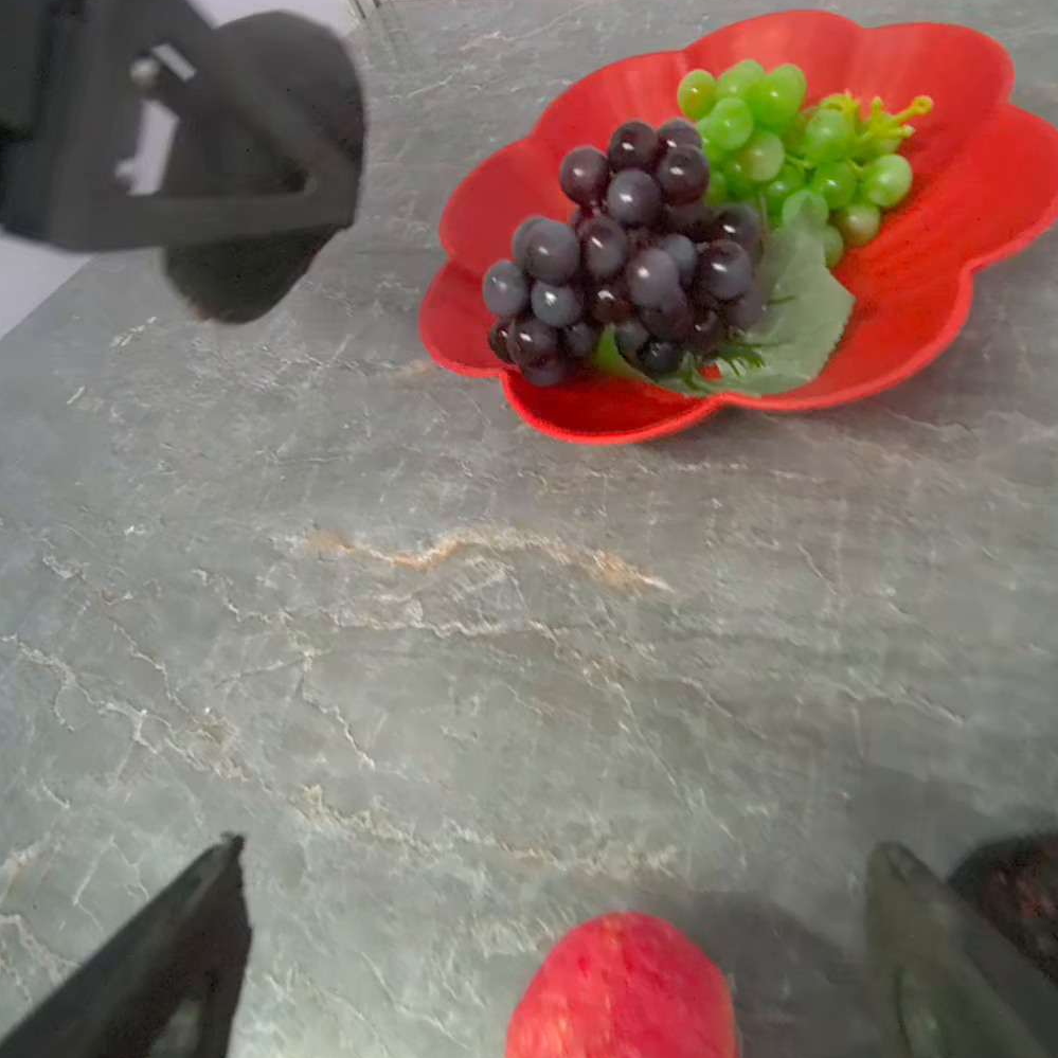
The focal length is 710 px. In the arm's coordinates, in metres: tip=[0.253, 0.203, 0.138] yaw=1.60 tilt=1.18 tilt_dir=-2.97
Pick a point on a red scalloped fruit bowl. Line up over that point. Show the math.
Red scalloped fruit bowl: at (997, 165)
Spot straight below the gripper: (663, 965)
Offset right in the picture ≈ 0.149 m
Offset up in the picture ≈ 0.230 m
Picture right, in the arm's axes = (cos(yaw), sin(yaw)) = (cos(1.60), sin(1.60)) = (-0.029, 1.000)
Picture up, in the arm's axes = (-sin(yaw), cos(yaw)) = (-1.000, -0.029)
Move = offset right × picture right + offset up × picture up = 0.149 × (-0.029, 1.000) + 0.230 × (-1.000, -0.029) = (-0.234, 0.142) m
Target = tip + move = (0.253, 0.203) + (-0.234, 0.142) = (0.019, 0.345) m
Distance to move = √((-0.234)² + 0.142²) = 0.274 m
Lined up to begin with (within 0.02 m)? 0.274 ≥ 0.02, so no
